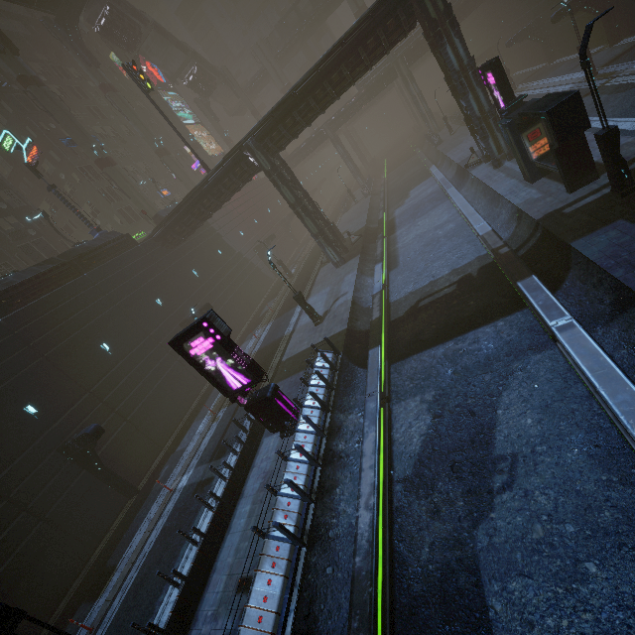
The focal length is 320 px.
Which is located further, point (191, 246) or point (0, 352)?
point (191, 246)

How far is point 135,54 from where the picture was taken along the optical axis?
148 ft

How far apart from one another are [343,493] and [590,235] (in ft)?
39.9

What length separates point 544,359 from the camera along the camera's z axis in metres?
9.81

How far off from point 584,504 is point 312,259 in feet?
110

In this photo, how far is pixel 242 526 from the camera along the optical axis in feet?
36.0

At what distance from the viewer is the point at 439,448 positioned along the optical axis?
977 cm

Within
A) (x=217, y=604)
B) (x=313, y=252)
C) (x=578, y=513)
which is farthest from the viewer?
(x=313, y=252)

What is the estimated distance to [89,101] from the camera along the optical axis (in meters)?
46.0

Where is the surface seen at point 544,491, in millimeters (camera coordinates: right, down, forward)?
(5199, 3993, 7281)

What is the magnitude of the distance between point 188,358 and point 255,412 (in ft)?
11.1

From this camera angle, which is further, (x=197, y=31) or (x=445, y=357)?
(x=197, y=31)

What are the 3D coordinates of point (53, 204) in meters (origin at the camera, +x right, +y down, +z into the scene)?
(-32.14, -13.69, 38.59)

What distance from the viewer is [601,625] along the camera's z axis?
537cm

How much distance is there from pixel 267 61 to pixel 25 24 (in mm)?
34396

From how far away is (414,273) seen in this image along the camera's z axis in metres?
20.1

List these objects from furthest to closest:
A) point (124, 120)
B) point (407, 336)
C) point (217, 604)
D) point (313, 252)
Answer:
point (124, 120)
point (313, 252)
point (407, 336)
point (217, 604)

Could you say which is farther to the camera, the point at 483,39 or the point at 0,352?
the point at 483,39

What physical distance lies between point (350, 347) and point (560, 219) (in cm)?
1045

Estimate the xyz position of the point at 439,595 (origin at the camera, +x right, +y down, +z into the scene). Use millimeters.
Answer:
(2699, 6180, 7051)

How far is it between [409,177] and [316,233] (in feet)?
82.6

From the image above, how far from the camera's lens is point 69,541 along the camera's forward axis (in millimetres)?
15938

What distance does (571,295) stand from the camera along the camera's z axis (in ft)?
35.4
